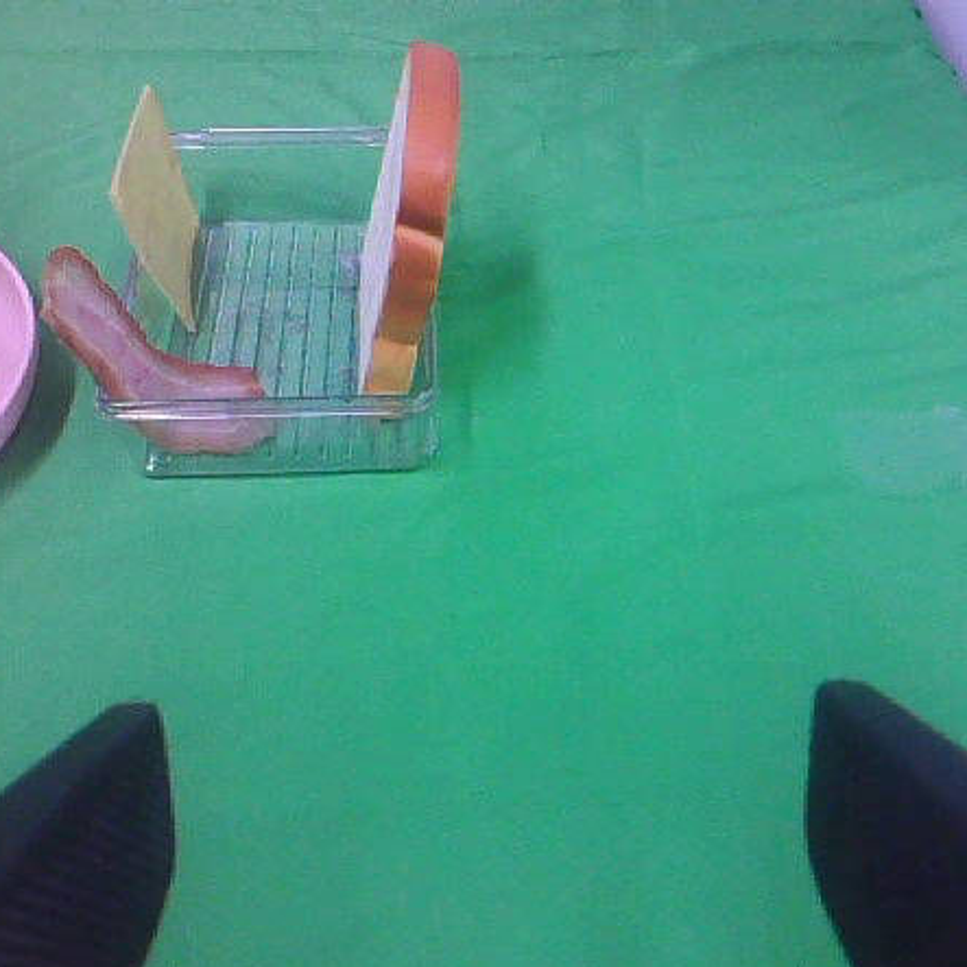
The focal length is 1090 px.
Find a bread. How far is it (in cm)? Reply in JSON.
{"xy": [402, 249], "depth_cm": 41.4}
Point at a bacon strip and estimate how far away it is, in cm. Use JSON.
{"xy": [81, 311], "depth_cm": 41.8}
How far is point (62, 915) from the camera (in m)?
0.091
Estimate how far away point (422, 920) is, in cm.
34.7
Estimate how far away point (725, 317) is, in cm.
53.0
